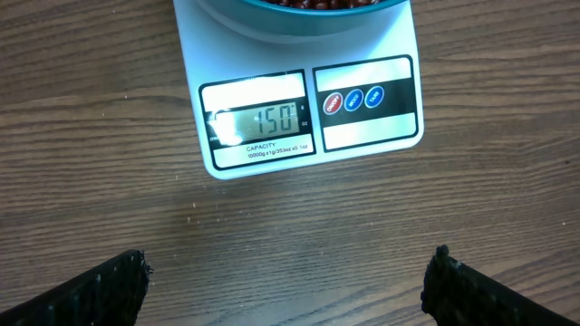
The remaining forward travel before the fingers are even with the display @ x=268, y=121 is 11 cm.
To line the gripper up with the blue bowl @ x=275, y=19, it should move 1 cm to the left and 7 cm up.
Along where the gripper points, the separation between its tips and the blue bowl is 7 cm.
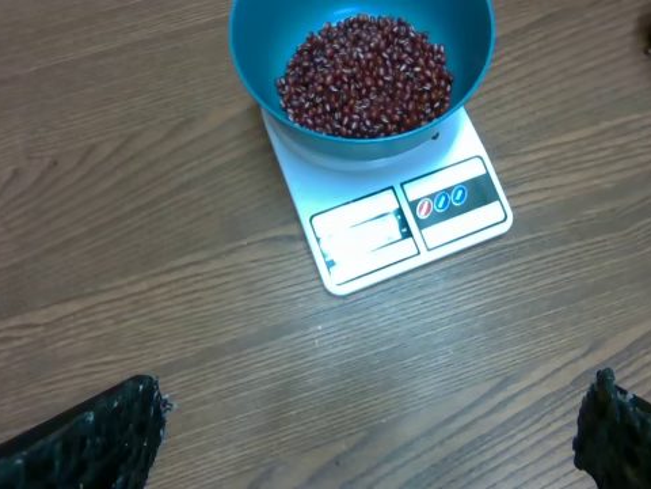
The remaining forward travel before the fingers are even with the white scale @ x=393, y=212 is 24 cm.
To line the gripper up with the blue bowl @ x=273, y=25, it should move 8 cm to the left and 8 cm up.
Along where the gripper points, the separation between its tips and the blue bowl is 28 cm.
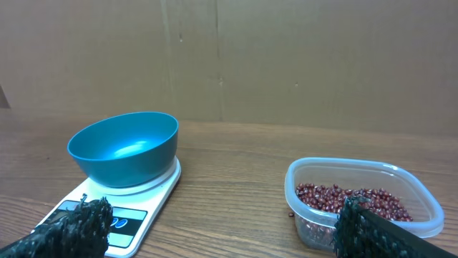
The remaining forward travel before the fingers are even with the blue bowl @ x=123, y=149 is 31 cm.
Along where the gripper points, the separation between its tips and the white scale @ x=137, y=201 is 19 cm.
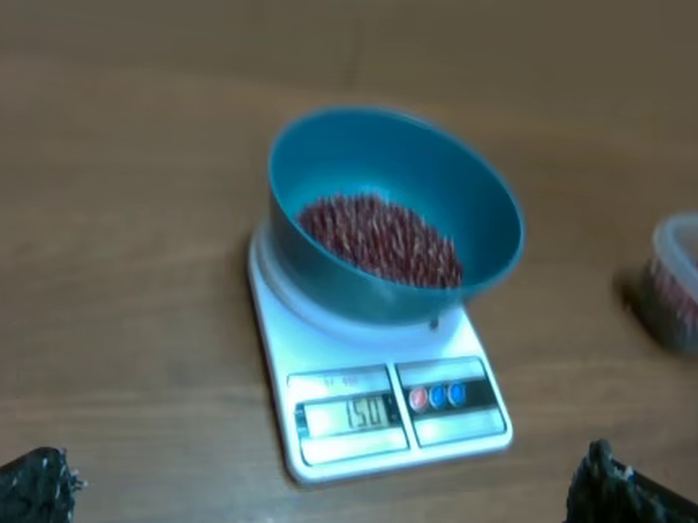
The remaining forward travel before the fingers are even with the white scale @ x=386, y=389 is 20 cm.
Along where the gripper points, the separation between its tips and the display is 18 cm.
